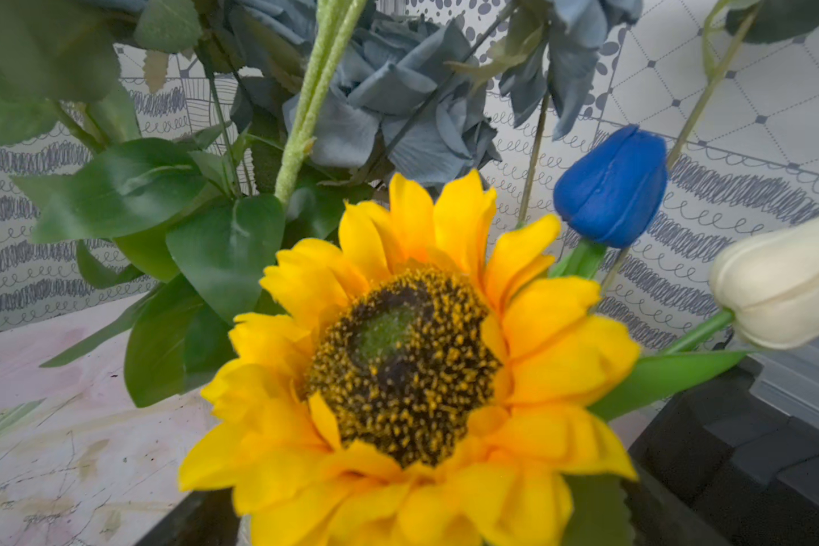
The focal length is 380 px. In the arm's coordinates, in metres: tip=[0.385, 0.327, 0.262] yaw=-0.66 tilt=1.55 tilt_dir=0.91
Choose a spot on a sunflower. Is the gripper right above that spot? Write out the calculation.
Sunflower: pixel (410, 379)
Going straight down, the gripper lands at: (420, 480)
Gap right in the image ≈ -0.006 m
Gap up in the image ≈ -0.002 m
Image right, in the arm's axes = (cos(yaw), sin(yaw)) = (cos(-0.66), sin(-0.66)) = (0.790, -0.613)
Image up, in the arm's axes = (-sin(yaw), cos(yaw)) = (0.613, 0.790)
Move = gap right · image right + gap up · image up = -0.006 · (0.790, -0.613) + (-0.002) · (0.613, 0.790) = (-0.006, 0.002) m
Target = tip + move = (0.385, 0.327) + (-0.006, 0.002) = (0.379, 0.329) m
Length of the move = √((-0.006)² + 0.002²) = 0.006 m
Lined up (within 0.02 m)? 0.006 < 0.02, so yes
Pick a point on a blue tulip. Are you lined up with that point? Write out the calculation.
Blue tulip: pixel (612, 186)
Going straight down, the gripper lands at: (420, 480)
Gap right in the image ≈ 0.063 m
Gap up in the image ≈ 0.074 m
Image right, in the arm's axes = (cos(yaw), sin(yaw)) = (cos(-0.66), sin(-0.66)) = (0.790, -0.613)
Image up, in the arm's axes = (-sin(yaw), cos(yaw)) = (0.613, 0.790)
Move = gap right · image right + gap up · image up = 0.063 · (0.790, -0.613) + 0.074 · (0.613, 0.790) = (0.095, 0.020) m
Target = tip + move = (0.385, 0.327) + (0.095, 0.020) = (0.480, 0.347) m
Length of the move = √(0.095² + 0.020²) = 0.097 m
Lined up (within 0.02 m)? 0.097 ≥ 0.02, so no
